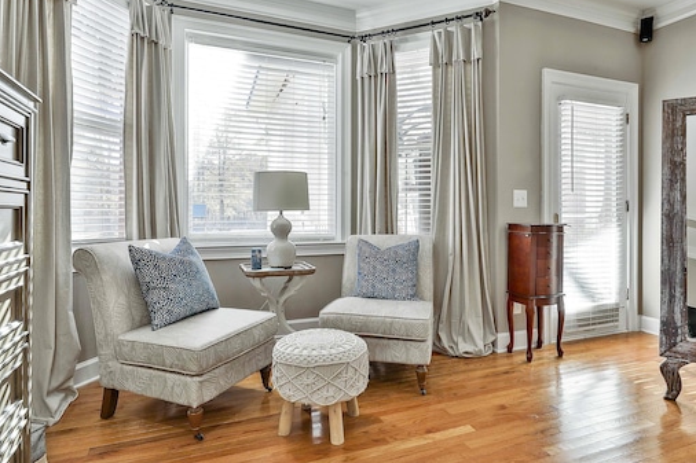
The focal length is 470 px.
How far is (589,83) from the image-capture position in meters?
3.70

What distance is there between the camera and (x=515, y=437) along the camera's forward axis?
2242 millimetres

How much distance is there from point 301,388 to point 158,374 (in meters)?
0.71

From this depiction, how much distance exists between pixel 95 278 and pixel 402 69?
2732mm

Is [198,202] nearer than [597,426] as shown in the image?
No

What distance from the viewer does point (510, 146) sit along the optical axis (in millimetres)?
3503

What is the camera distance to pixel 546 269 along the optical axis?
3.27 metres

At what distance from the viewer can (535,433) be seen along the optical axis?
7.47 feet

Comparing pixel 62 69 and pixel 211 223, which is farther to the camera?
pixel 211 223

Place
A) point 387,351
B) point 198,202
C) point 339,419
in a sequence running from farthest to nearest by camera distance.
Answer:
point 198,202, point 387,351, point 339,419

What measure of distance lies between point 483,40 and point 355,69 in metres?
1.06

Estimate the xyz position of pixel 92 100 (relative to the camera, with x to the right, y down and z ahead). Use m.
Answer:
(-1.60, -0.82, 2.93)

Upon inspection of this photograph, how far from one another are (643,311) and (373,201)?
8.50 feet

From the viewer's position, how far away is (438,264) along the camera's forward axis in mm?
3665

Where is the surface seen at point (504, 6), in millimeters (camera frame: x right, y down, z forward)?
(1167, -1688, 3382)

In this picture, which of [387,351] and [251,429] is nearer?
[251,429]

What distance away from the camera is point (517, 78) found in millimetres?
3475

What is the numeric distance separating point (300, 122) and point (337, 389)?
2.36 m

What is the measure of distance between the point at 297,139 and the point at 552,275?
87.9 inches

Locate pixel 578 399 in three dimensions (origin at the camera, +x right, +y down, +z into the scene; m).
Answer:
(1.31, 0.95, 2.67)

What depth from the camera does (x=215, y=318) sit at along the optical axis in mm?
2631

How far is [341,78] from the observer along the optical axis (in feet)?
12.9

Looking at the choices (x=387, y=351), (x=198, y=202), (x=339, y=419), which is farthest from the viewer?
(x=198, y=202)
